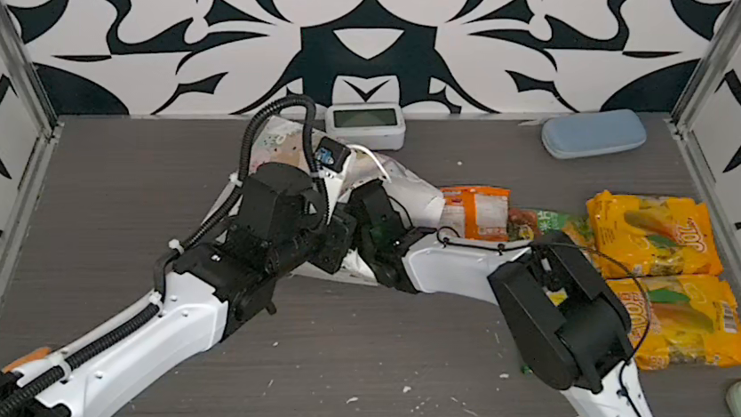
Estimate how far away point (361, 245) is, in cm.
86.0
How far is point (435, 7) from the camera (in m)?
1.110
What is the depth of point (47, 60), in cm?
117.6
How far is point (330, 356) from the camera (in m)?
0.943
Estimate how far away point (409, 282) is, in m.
0.815
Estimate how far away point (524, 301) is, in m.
0.619
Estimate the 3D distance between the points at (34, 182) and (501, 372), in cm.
86.0
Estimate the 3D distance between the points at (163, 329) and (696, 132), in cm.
111.6
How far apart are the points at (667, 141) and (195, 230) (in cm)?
93.9
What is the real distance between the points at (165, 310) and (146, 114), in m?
0.800
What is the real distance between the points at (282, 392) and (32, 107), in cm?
71.1
